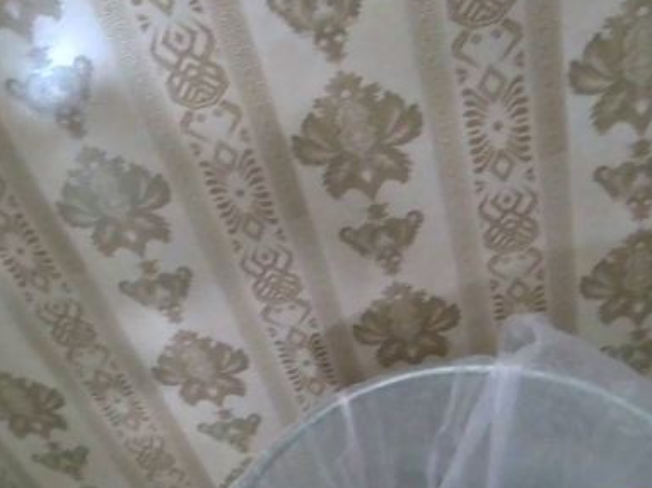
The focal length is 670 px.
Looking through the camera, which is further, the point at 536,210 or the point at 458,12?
the point at 536,210

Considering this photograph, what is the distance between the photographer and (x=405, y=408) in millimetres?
420

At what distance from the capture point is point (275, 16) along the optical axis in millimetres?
320

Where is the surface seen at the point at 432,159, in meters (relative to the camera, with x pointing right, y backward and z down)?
(0.056, -0.365, -0.045)

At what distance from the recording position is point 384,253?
39.8 centimetres

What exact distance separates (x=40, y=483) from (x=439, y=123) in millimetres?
420

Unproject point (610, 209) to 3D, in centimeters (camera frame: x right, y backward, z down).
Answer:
(15.8, -38.6, -1.9)

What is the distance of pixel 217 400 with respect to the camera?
0.465 m

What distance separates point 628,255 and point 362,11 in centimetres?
21.4

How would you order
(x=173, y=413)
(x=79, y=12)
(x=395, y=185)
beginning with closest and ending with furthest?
1. (x=79, y=12)
2. (x=395, y=185)
3. (x=173, y=413)

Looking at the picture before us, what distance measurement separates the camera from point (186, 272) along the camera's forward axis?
1.320 feet

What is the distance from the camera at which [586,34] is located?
33.1cm

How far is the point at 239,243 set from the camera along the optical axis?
391mm

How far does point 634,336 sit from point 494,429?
0.110 m

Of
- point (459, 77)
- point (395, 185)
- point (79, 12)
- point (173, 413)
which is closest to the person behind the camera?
point (79, 12)

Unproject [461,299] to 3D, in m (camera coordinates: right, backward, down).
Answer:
(0.083, -0.419, 0.035)

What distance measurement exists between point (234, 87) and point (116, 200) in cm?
9.6

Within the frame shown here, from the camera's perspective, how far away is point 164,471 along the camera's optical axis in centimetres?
50.8

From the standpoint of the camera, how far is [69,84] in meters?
0.335

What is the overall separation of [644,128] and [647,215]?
0.055m

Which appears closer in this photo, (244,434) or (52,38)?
(52,38)

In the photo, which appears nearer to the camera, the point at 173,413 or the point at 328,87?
the point at 328,87

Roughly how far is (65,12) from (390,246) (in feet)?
0.697
